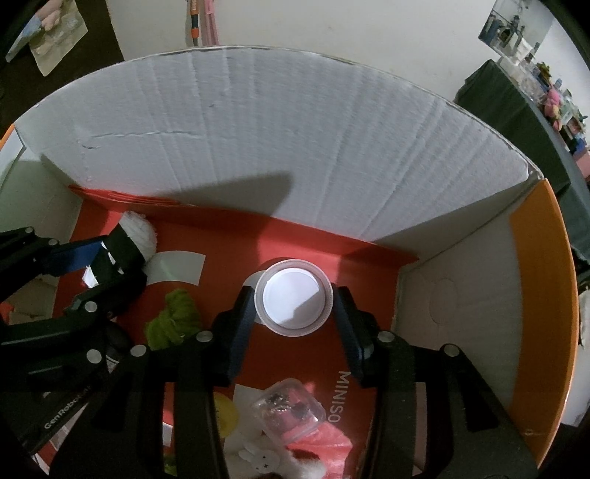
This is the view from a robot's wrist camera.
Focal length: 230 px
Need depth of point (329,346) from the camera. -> Its depth is about 4.9 inches.
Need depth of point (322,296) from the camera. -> Its depth is about 4.5 inches.
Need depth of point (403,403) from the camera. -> Its depth is about 1.7 inches.
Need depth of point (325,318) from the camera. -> Its depth is about 4.1 inches.
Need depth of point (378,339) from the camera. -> Its depth is about 2.8 inches.
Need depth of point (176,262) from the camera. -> Its depth is about 5.3 inches.
